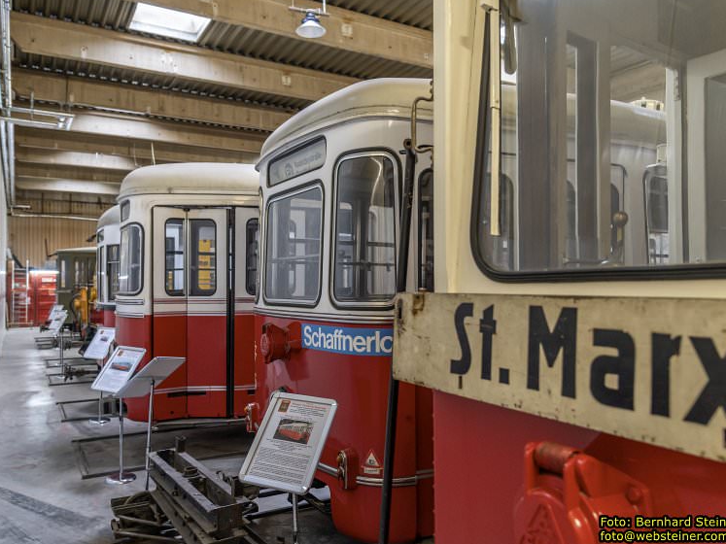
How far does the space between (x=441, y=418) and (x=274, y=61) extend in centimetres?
890

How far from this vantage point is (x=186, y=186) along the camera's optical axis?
20.6 feet

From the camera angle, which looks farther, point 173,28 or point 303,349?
point 173,28

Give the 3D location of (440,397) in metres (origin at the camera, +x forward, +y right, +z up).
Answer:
(1.64, 0.21, -0.33)

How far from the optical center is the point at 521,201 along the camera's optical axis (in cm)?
153

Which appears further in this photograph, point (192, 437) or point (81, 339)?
point (81, 339)

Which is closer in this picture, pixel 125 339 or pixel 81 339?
pixel 125 339

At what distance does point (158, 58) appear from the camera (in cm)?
862

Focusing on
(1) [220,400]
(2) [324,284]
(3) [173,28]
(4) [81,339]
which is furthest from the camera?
(4) [81,339]

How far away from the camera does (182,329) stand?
6.26 metres

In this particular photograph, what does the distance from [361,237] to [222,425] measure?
175 inches

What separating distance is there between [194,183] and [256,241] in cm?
86

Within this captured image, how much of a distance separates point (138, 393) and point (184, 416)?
1.49 metres

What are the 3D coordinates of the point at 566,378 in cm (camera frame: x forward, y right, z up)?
(121, 40, -21)

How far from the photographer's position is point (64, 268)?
697 inches

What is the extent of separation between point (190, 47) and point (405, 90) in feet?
21.6

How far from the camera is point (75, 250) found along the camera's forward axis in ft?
57.0

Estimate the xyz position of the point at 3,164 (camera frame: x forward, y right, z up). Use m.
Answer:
(12.72, -7.49, 2.24)

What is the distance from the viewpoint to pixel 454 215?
164cm

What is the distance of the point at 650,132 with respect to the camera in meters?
1.52

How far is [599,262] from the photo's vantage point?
4.49 ft

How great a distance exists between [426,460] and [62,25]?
297 inches

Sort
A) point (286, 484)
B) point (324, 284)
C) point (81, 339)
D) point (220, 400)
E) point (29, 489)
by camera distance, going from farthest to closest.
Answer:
point (81, 339), point (220, 400), point (29, 489), point (324, 284), point (286, 484)
